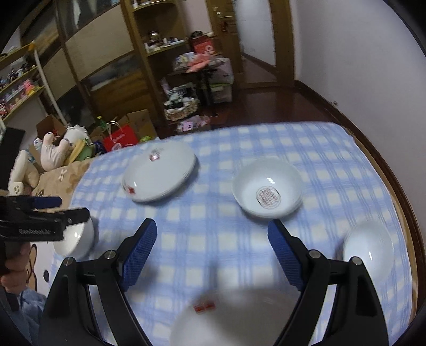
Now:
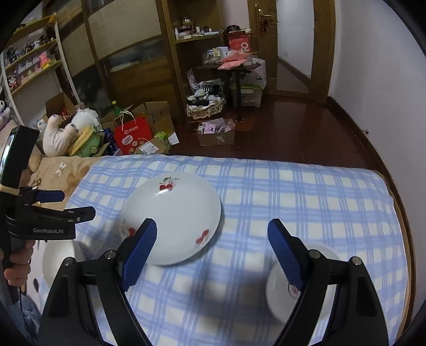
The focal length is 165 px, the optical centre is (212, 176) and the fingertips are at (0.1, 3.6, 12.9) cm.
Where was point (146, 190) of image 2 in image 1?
[139, 163]
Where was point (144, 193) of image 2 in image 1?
[138, 165]
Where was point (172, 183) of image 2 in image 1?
[159, 153]
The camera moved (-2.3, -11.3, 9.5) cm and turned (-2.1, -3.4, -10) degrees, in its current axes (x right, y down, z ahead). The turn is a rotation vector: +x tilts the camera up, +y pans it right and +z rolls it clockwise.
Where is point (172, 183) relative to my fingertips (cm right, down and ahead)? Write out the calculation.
In image 1: (159, 153)
Lens distortion: small
Corrected for the turn = (159, 153) rotated by (2.1, 3.4, 10) degrees = (174, 139)
Disparity in y = 139 − 183 = -44 px
Pixels from centre = 139 − 176 = -37 px
Depth = (focal length × move down − pixels from centre × move ahead) ÷ disparity = (165 × (-11.3) − (-37) × 9.5) ÷ (-44) = (-1864.5 − (-351.5)) ÷ (-44) = -1513 ÷ (-44) = 34.4 cm
Right of the camera ≈ -8.6 cm
Down from the camera ≈ 1.4 cm
Offset = (right, down, depth) − fingertips = (-8.6, 1.4, 34.4) − (0.1, 3.6, 12.9) = (-8.7, -2.2, 21.5) cm
Would the fingertips close on that exact spot? no
